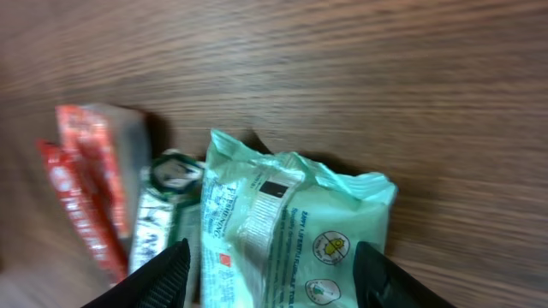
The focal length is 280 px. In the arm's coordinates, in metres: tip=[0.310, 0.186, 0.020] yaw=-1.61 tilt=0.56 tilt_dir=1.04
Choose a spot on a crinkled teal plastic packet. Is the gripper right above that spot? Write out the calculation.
Crinkled teal plastic packet: at (289, 213)
Spot straight below the gripper: (273, 253)
Error right in the picture ≈ 0.004 m
Error up in the picture ≈ 0.014 m
Picture right, in the arm's axes = (cos(yaw), sin(yaw)) = (cos(-1.61), sin(-1.61)) = (-0.039, -0.999)
Picture up, in the arm's axes = (-sin(yaw), cos(yaw)) = (0.999, -0.039)
Move = error right · picture right + error up · picture up = 0.004 · (-0.039, -0.999) + 0.014 · (0.999, -0.039) = (0.014, -0.005) m
New position = tip + move = (0.310, 0.186) + (0.014, -0.005) = (0.324, 0.181) m
Distance to move = √(0.014² + (-0.005)²) = 0.015 m
Lined up (within 0.02 m)? 0.015 < 0.02, so yes
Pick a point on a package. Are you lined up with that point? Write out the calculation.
Package: at (74, 187)
Spot straight below the gripper: (273, 253)
Error right in the picture ≈ -0.121 m
Error up in the picture ≈ 0.006 m
Picture right, in the arm's axes = (cos(yaw), sin(yaw)) = (cos(-1.61), sin(-1.61)) = (-0.039, -0.999)
Picture up, in the arm's axes = (-sin(yaw), cos(yaw)) = (0.999, -0.039)
Move = error right · picture right + error up · picture up = -0.121 · (-0.039, -0.999) + 0.006 · (0.999, -0.039) = (0.011, 0.121) m
New position = tip + move = (0.310, 0.186) + (0.011, 0.121) = (0.321, 0.307) m
Distance to move = √(0.011² + 0.121²) = 0.121 m
Lined up (within 0.02 m)? 0.121 ≥ 0.02, so no
